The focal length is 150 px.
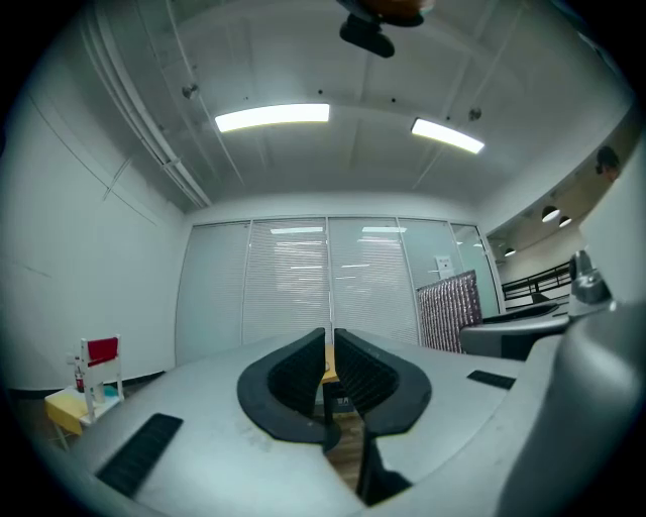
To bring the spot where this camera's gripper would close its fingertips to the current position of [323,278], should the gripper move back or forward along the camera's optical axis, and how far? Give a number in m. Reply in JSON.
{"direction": "forward", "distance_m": 1.651}

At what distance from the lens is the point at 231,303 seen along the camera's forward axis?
5.247 ft

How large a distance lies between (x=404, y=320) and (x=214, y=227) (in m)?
2.839

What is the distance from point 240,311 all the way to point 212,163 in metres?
2.326

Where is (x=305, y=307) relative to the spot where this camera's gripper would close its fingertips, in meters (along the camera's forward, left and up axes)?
(1.532, 0.247, -0.513)

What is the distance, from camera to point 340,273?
1782mm

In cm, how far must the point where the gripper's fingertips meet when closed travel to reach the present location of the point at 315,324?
163.8

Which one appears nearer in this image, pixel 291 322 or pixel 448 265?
pixel 291 322

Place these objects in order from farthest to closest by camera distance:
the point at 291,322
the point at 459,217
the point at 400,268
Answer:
1. the point at 459,217
2. the point at 400,268
3. the point at 291,322

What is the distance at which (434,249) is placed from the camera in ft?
6.353

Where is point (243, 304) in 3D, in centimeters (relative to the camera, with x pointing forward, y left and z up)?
(160.7, 96.9, -55.7)

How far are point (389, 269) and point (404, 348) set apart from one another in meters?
1.906

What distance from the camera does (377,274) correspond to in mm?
1797

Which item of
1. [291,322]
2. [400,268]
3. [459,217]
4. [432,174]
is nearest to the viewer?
[291,322]

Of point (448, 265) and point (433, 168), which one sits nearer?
point (448, 265)

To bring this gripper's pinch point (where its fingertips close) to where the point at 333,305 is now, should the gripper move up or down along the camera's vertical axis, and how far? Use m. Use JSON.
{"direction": "down", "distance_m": 0.491}

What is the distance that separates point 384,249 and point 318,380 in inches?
77.75

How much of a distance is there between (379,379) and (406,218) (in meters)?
2.400

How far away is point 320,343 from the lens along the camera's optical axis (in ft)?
0.317

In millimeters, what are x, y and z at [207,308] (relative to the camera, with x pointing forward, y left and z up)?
(1549, 1478, -641)

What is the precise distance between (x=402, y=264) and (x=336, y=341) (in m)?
2.006

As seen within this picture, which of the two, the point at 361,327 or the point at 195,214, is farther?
the point at 195,214

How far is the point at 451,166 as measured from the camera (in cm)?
232.0

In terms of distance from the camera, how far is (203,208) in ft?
6.586

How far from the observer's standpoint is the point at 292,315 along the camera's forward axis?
1.606 m

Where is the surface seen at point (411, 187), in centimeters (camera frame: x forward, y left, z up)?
(231.8, -147.5, 121.6)

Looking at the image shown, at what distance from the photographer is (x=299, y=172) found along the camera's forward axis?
229.3cm
